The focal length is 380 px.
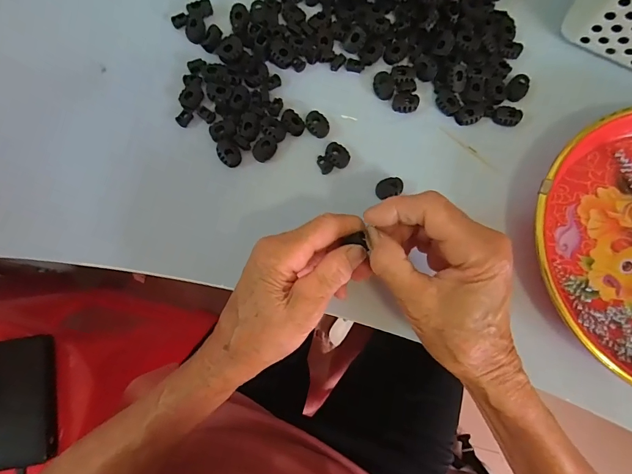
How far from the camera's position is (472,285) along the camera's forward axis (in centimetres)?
21.0

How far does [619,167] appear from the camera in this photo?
30.4 centimetres

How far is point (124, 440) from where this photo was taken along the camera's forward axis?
0.244 m

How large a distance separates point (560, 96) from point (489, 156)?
0.255 feet

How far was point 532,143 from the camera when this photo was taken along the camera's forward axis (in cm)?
31.1

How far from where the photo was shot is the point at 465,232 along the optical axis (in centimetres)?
21.0

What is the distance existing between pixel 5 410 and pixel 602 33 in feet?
2.524

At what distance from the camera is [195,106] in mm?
311

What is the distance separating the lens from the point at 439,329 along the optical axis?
214 millimetres

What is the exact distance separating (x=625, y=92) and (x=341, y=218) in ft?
0.882

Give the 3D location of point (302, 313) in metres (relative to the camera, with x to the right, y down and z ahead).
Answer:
(-0.008, 0.046, 0.226)

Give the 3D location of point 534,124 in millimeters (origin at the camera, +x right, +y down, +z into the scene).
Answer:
(182, -93, 313)

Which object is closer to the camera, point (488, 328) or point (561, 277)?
point (488, 328)

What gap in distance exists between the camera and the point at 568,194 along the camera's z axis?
303 millimetres

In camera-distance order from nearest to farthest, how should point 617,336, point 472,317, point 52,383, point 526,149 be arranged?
point 472,317 → point 617,336 → point 526,149 → point 52,383

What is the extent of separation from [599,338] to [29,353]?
2.087 ft

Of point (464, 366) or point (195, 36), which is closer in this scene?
point (464, 366)

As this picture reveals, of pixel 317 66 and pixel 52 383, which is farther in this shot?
pixel 52 383

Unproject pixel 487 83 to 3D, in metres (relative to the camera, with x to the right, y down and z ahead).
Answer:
(0.145, -0.129, 0.317)

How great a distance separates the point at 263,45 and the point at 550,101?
24.2 cm

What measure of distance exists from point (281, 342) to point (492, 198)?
0.677 ft

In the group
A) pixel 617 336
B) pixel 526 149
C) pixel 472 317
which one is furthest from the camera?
pixel 526 149

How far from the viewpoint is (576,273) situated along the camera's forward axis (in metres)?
0.290
